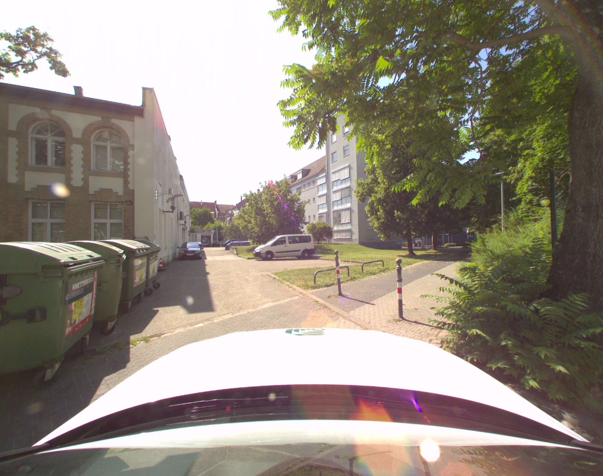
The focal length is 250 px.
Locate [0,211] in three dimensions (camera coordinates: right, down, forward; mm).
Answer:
(-12130, -1073, 9940)

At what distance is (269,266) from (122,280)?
913 cm

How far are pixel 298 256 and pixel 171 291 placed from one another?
505 inches

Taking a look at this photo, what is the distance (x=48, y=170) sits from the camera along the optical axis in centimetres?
1060

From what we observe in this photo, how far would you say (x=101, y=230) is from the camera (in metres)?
11.9

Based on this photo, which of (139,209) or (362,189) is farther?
(362,189)

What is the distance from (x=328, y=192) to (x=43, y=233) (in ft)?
112

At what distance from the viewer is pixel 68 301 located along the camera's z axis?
260cm

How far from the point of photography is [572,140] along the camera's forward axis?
2.51 metres

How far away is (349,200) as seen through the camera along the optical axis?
36292mm

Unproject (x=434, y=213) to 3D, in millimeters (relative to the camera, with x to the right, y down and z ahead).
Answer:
(9075, -1655, 16754)

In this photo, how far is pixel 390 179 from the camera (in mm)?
17702

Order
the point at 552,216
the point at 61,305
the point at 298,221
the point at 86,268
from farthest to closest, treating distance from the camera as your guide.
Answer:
1. the point at 298,221
2. the point at 552,216
3. the point at 86,268
4. the point at 61,305

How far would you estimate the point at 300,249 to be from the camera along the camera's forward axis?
19364 millimetres

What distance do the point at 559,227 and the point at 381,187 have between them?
1596cm

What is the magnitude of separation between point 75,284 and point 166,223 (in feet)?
50.7

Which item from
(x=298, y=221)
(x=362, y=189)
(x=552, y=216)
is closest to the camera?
(x=552, y=216)

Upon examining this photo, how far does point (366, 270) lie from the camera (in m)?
9.90

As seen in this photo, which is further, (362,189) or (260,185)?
(260,185)

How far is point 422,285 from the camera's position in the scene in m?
6.99

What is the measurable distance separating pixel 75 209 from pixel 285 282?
10.3 meters

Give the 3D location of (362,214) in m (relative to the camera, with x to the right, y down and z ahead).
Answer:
(8.46, -3.27, 34.23)

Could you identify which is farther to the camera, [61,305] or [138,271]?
[138,271]
